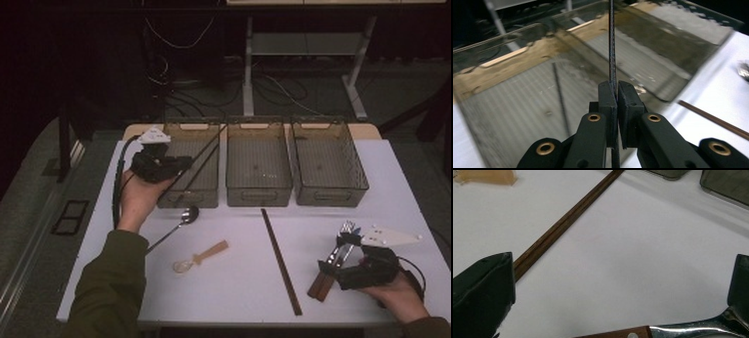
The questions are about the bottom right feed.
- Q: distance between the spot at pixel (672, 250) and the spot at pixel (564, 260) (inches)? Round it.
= 3
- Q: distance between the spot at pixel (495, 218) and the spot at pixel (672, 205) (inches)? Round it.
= 7
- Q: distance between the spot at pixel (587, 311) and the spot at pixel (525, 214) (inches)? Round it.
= 5
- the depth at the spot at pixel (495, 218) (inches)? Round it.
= 9
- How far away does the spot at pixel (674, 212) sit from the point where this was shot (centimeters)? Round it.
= 19
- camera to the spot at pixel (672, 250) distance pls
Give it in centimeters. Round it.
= 17
